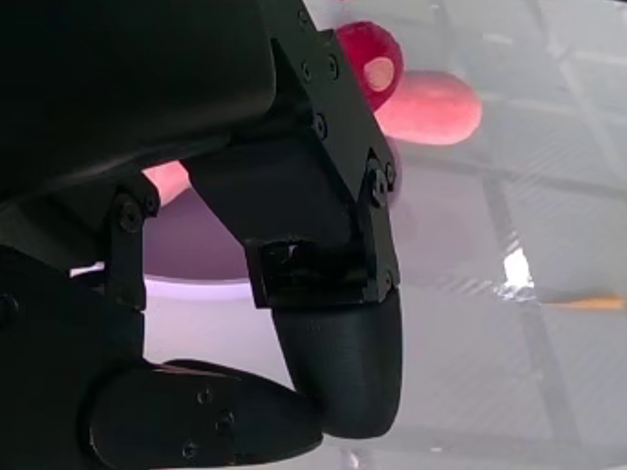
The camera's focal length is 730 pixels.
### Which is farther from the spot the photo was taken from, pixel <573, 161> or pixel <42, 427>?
pixel <573, 161>

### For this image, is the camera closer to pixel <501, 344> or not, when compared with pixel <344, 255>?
no

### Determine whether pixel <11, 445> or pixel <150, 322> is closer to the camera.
pixel <11, 445>

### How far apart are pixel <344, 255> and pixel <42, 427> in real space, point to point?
57 millimetres

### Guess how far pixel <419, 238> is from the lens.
361 millimetres

